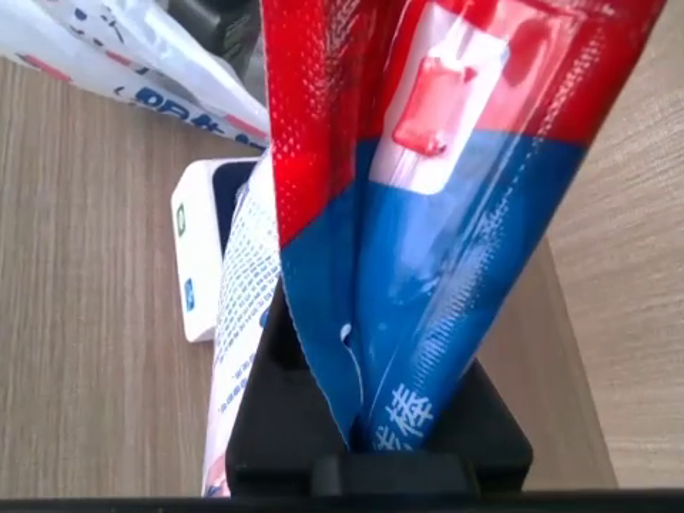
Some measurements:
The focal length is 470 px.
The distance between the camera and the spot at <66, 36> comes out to 238 millimeters.
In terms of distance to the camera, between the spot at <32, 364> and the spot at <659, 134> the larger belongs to the spot at <659, 134>.
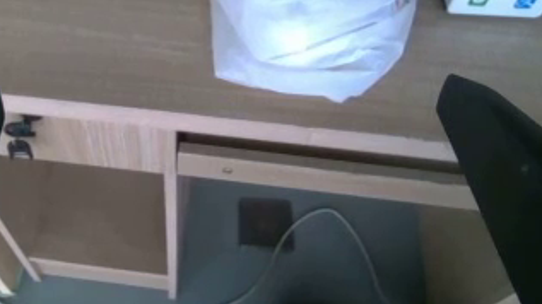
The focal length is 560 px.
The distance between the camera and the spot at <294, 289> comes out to 1103 millimeters.
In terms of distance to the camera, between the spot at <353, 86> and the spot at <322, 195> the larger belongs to the spot at <322, 195>.
